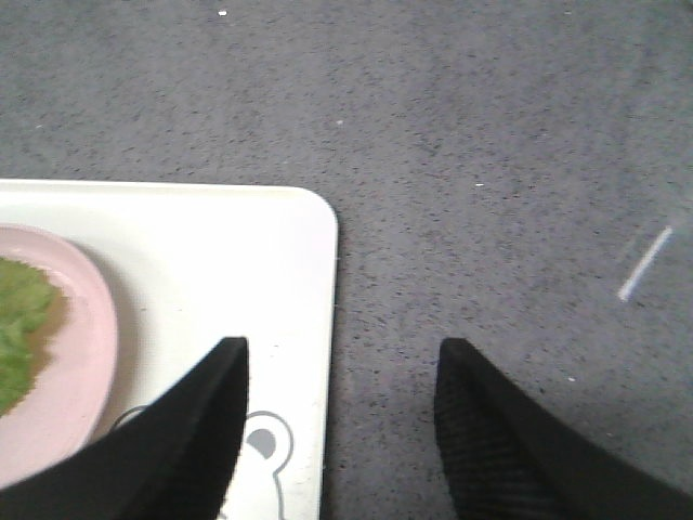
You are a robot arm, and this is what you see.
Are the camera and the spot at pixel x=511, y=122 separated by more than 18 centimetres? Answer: yes
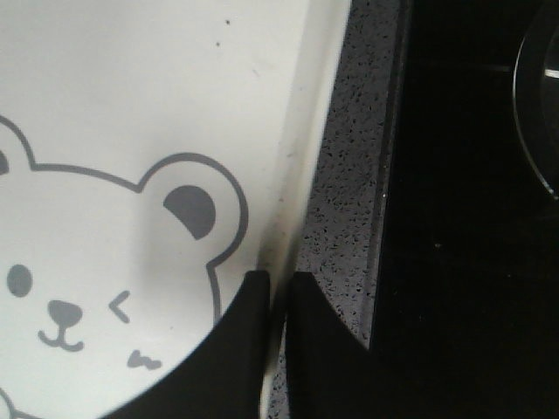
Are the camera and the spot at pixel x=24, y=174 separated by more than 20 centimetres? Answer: no
